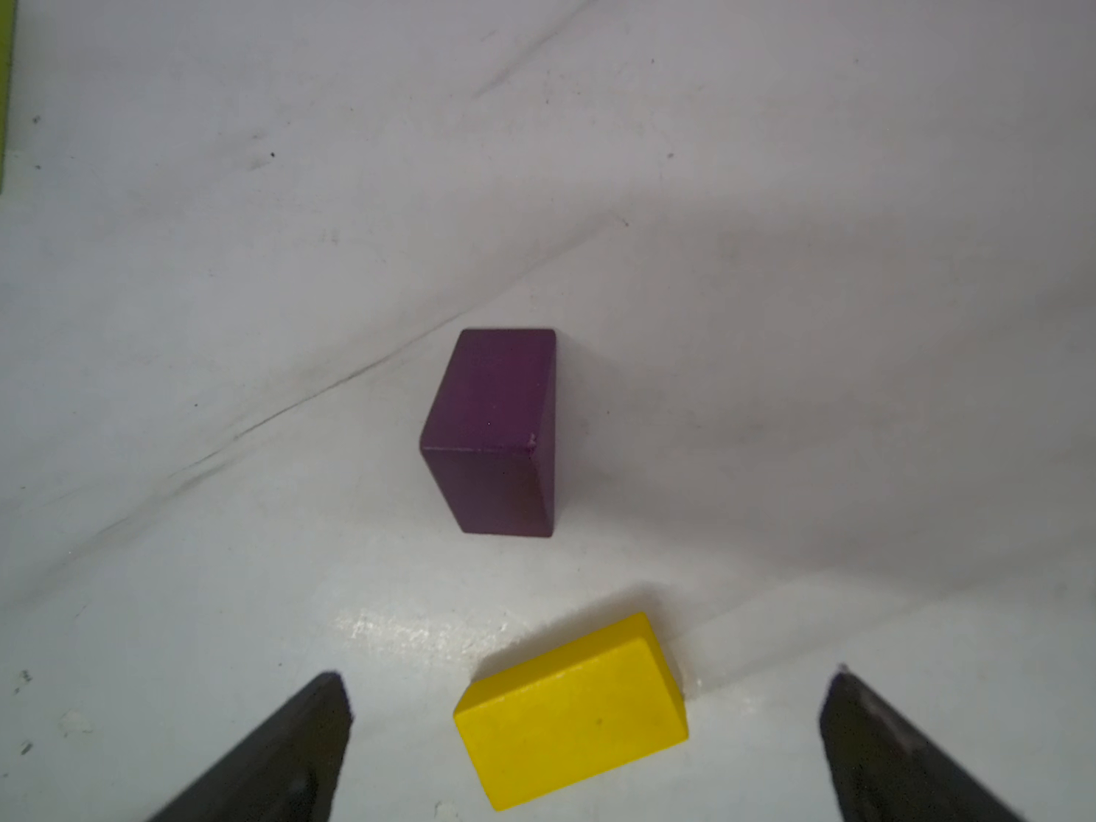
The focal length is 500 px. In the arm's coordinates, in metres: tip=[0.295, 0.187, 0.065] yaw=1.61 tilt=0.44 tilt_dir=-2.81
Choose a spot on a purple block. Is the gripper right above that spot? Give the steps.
Purple block: at (497, 428)
Going straight down, the gripper lands at: (601, 588)
Error right in the picture ≈ -0.024 m
Error up in the picture ≈ 0.047 m
Picture right, in the arm's axes = (cos(yaw), sin(yaw)) = (cos(1.61), sin(1.61)) = (-0.039, 0.999)
Picture up, in the arm's axes = (-sin(yaw), cos(yaw)) = (-0.999, -0.039)
Move = error right * picture right + error up * picture up = -0.024 * (-0.039, 0.999) + 0.047 * (-0.999, -0.039) = (-0.046, -0.026) m
New position = tip + move = (0.295, 0.187) + (-0.046, -0.026) = (0.249, 0.161) m
Length of the move = sqrt((-0.046)^2 + (-0.026)^2) = 0.053 m
Lined up (within 0.02 m)? 0.053 >= 0.02, so no
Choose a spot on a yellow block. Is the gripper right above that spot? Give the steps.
Yellow block: at (570, 712)
Going straight down, the gripper lands at: (601, 588)
Error right in the picture ≈ -0.007 m
Error up in the picture ≈ -0.028 m
Picture right, in the arm's axes = (cos(yaw), sin(yaw)) = (cos(1.61), sin(1.61)) = (-0.039, 0.999)
Picture up, in the arm's axes = (-sin(yaw), cos(yaw)) = (-0.999, -0.039)
Move = error right * picture right + error up * picture up = -0.007 * (-0.039, 0.999) + (-0.028) * (-0.999, -0.039) = (0.028, -0.006) m
New position = tip + move = (0.295, 0.187) + (0.028, -0.006) = (0.323, 0.181) m
Length of the move = sqrt(0.028^2 + (-0.006)^2) = 0.029 m
Lined up (within 0.02 m)? 0.029 >= 0.02, so no
